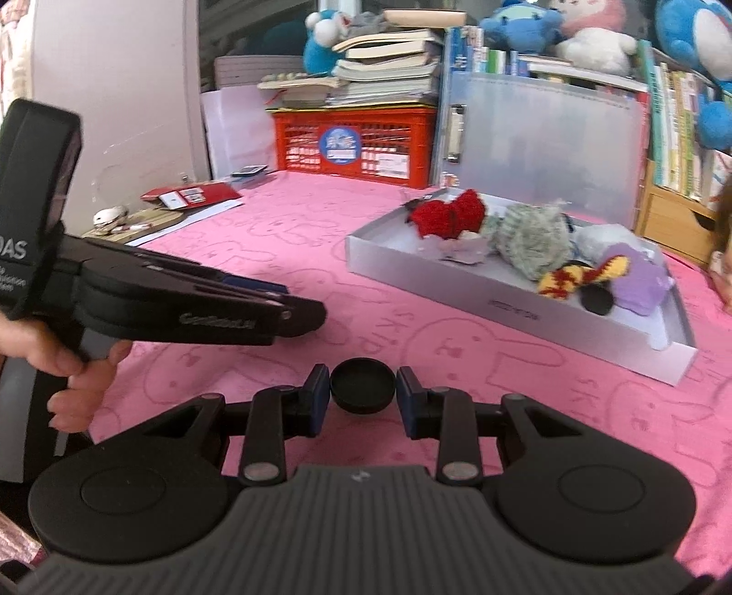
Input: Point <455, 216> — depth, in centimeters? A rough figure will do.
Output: 34
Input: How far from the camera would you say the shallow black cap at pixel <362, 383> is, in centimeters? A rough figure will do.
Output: 14
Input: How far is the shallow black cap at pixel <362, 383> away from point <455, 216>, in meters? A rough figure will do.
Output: 0.25
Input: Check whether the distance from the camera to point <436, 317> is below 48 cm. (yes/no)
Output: Yes.
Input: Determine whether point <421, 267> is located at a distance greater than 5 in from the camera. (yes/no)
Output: Yes.
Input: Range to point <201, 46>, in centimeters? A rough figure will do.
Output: 50
